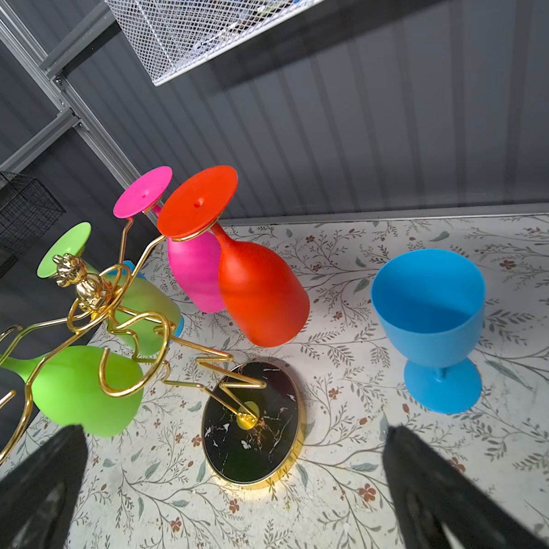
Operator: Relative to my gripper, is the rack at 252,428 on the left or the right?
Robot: Right
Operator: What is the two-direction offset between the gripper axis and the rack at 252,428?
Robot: 0.026 meters to the right / 0.281 meters down
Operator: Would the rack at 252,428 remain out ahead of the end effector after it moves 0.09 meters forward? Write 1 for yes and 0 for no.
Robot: 1
